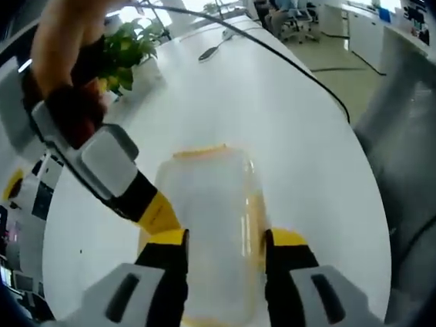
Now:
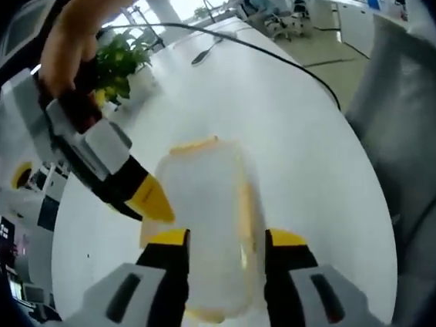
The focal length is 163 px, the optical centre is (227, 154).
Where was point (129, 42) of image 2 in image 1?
[137, 31]
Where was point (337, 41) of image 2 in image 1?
[344, 48]
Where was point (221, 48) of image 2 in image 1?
[230, 46]
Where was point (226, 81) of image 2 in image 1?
[234, 82]
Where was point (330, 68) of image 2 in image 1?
[337, 75]
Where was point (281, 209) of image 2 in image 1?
[285, 221]
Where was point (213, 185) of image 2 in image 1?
[217, 191]
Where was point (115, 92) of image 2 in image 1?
[117, 82]
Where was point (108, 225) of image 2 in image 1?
[103, 221]
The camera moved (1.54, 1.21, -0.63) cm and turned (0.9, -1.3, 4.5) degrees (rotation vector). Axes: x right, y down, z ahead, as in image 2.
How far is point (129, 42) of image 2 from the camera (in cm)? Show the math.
Match in image 1: (137, 31)
Lens distortion: too large to triangulate
Depth: about 40.6 cm
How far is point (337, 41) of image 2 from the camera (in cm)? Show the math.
Match in image 1: (344, 48)
Lens distortion: too large to triangulate
Depth: about 174.0 cm
